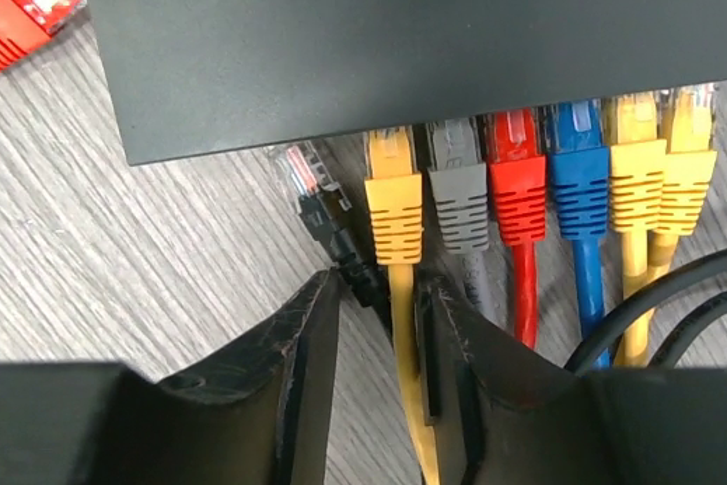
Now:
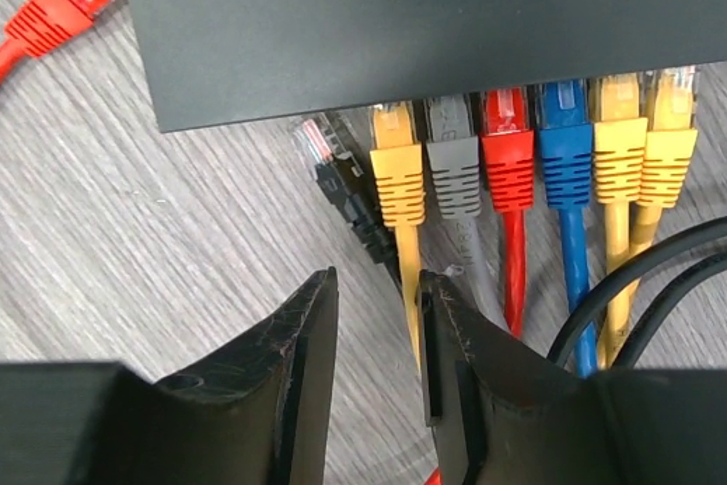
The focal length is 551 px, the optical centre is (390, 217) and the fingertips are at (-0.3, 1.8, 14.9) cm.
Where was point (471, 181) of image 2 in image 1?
[479, 212]
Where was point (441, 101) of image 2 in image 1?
[446, 125]
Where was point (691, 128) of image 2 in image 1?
[710, 150]
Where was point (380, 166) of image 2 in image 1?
[375, 197]
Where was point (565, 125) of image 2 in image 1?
[579, 149]
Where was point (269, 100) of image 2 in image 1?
[255, 126]
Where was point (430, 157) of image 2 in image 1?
[433, 187]
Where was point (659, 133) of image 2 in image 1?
[677, 156]
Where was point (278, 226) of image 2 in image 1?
[255, 267]
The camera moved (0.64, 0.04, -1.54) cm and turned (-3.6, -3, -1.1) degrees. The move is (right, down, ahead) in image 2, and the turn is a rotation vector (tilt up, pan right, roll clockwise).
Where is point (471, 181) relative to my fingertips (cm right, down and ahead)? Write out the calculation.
Same point in image 1: (479, 212)
Lens distortion: small
Corrected for the turn = (479, 212) rotated by (3.6, 3, 1.1) degrees = (510, 179)
Disparity in x = 510 - 471 = 39 px
Pixels from centre = 510 - 390 = 120 px
Depth = (focal length * move right - pixels from centre * move ahead) / disparity = (551 * 0.64 - 120 * (-1.54)) / 39 = (352.64 - (-184.8)) / 39 = 537.44 / 39 = 13.8 cm
Right of the camera = (x - centre x) * depth / focal length = (471 - 390) * 13.8 / 551 = 2.0 cm
Down from the camera = (y - centre y) * depth / focal length = (181 - 217) * 13.8 / 551 = -0.9 cm
From the fingertips = (right, down, depth) - fingertips = (2.0, -0.9, 13.8) - (-0.3, 1.8, 14.9) = (2.3, -2.7, -1.1) cm
Between the fingers? no
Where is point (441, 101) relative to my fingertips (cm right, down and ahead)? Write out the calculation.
Same point in image 1: (446, 125)
Lens distortion: small
Corrected for the turn = (446, 125) rotated by (3.6, 3, 1.1) degrees = (478, 90)
Disparity in x = 478 - 441 = 37 px
Pixels from centre = 478 - 390 = 88 px
Depth = (focal length * move right - pixels from centre * move ahead) / disparity = (551 * 0.64 - 88 * (-1.54)) / 37 = (352.64 - (-135.52)) / 37 = 488.16 / 37 = 13.2 cm
Right of the camera = (x - centre x) * depth / focal length = (441 - 390) * 13.2 / 551 = 1.2 cm
Down from the camera = (y - centre y) * depth / focal length = (101 - 217) * 13.2 / 551 = -2.8 cm
From the fingertips = (right, down, depth) - fingertips = (1.2, -2.8, 13.2) - (-0.3, 1.8, 14.9) = (1.5, -4.6, -1.7) cm
Between the fingers? no
